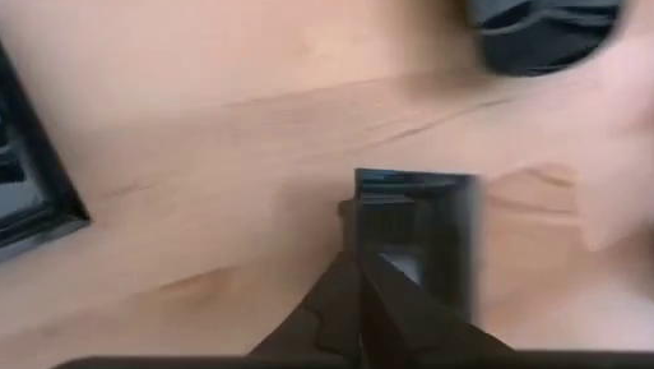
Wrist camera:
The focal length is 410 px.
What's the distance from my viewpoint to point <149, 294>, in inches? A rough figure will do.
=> 4 in
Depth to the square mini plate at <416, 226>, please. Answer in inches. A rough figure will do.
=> 5 in
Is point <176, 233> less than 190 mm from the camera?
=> yes
